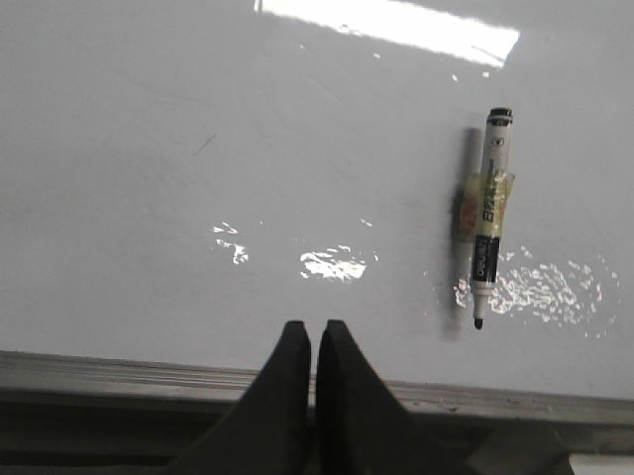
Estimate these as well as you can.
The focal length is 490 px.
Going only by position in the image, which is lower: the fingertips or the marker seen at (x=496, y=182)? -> the fingertips
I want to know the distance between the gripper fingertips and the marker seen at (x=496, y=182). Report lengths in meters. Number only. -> 0.219
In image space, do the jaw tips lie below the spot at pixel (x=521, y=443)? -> no
